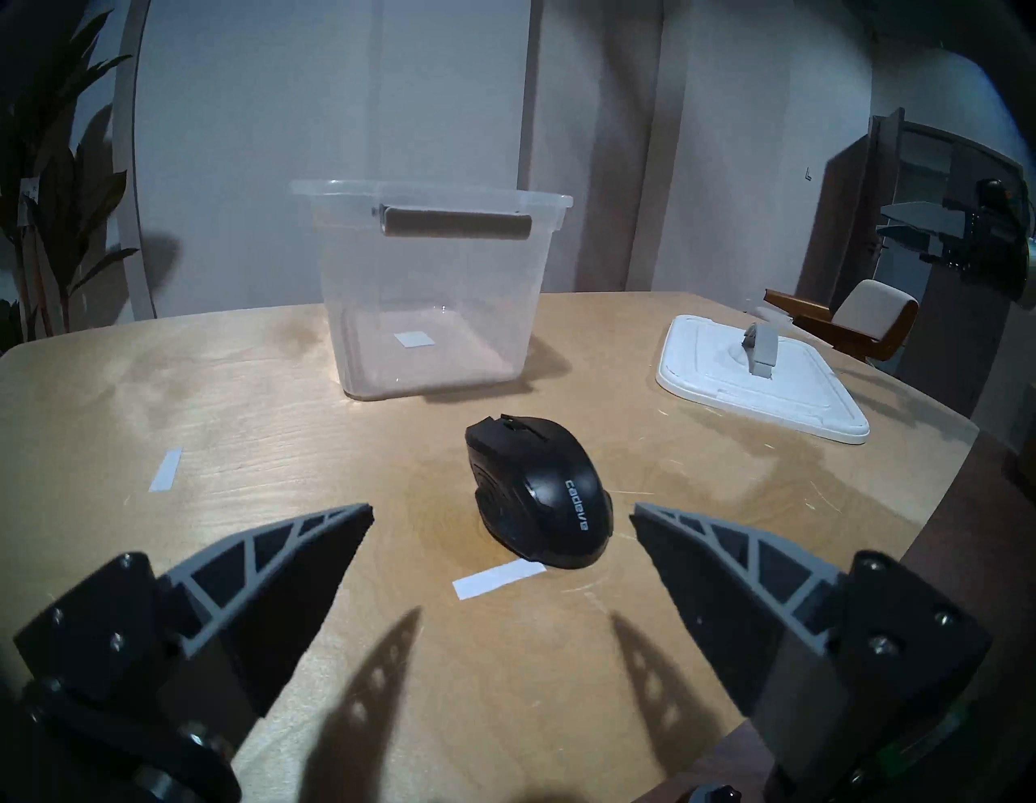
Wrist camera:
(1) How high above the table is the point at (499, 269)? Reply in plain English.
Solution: Its height is 10.6 centimetres.
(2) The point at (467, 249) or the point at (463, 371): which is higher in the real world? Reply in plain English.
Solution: It's the point at (467, 249).
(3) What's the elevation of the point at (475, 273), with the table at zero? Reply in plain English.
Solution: Its height is 10.3 centimetres.
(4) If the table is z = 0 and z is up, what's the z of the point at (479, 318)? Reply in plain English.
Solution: It's 6.6 centimetres up.
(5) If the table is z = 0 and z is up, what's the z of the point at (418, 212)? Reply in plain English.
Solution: Its height is 14.6 centimetres.
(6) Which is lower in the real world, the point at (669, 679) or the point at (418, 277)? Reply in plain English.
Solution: The point at (669, 679) is lower.
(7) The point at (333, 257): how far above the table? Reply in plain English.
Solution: It's 11.5 centimetres up.
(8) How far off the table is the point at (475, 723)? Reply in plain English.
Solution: It's 0.0 centimetres up.
